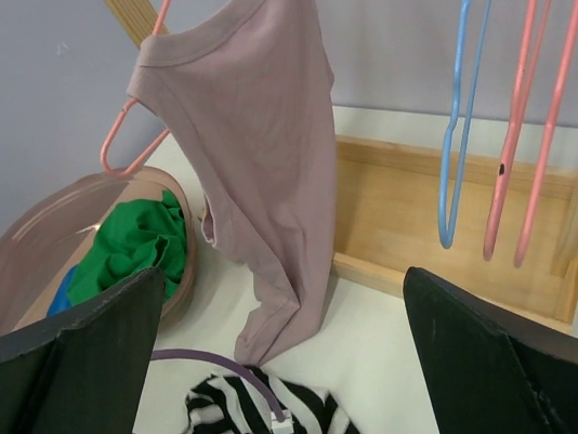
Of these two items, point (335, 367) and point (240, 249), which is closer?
point (240, 249)

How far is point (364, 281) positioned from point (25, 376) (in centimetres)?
56.6

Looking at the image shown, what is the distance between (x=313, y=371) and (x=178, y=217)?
12.99 inches

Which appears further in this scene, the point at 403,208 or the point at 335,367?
the point at 403,208

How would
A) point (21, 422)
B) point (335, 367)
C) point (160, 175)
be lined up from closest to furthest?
1. point (21, 422)
2. point (335, 367)
3. point (160, 175)

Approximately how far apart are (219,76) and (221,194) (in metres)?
0.116

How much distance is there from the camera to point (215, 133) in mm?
411

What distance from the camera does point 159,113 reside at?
0.351m

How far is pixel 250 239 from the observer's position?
493 mm

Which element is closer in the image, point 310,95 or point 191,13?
point 310,95

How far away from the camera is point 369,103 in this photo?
33.10 inches

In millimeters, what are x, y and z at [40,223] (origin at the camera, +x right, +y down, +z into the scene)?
(-482, 13, 814)

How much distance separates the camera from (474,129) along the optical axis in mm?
731

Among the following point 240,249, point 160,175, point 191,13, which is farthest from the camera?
point 191,13

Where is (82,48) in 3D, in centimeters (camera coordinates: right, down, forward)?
(-41.4, -33.9, 84.6)

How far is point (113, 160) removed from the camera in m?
0.963

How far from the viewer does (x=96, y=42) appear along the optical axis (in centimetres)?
86.7

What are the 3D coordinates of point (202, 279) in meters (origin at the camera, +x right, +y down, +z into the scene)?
(-0.148, 0.108, 0.729)

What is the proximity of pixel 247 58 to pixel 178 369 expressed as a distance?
46.9 centimetres

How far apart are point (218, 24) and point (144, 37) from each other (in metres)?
0.201

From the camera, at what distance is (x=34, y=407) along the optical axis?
7.2 centimetres

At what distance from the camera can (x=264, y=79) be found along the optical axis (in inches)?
17.08

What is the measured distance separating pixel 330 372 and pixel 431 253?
0.732 feet
